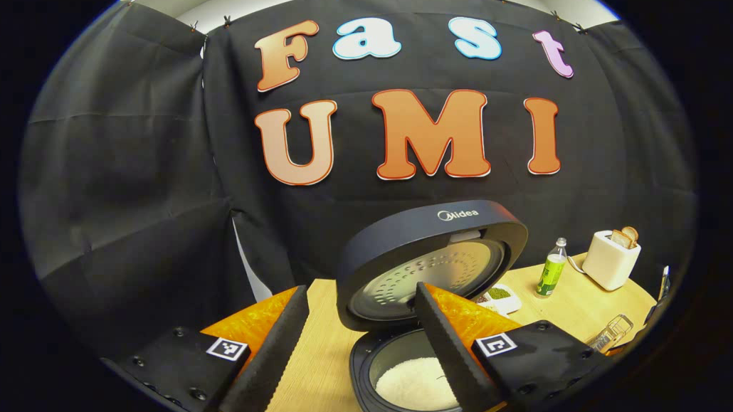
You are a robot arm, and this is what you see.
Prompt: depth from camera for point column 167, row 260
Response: Point column 167, row 260 sits about 460mm away.

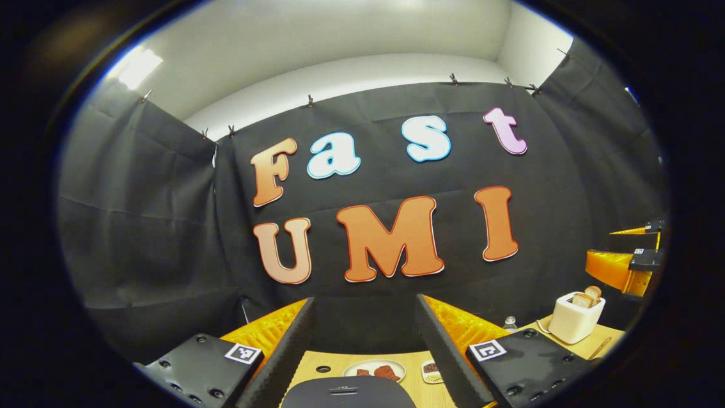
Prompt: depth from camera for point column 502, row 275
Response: Point column 502, row 275 sits about 534mm away.

